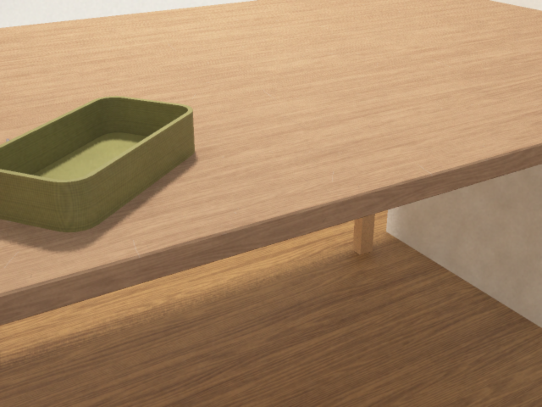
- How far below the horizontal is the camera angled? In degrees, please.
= 26
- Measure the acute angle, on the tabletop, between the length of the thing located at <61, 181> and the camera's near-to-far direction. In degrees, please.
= 22
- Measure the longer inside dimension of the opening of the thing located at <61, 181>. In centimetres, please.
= 23.7
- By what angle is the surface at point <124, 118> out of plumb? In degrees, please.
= 0
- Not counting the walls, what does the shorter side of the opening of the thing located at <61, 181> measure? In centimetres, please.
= 12.3
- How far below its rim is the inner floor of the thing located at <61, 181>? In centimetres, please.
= 4.6
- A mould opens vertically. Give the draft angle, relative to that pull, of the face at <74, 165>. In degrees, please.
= 90
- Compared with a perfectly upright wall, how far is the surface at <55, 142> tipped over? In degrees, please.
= 0
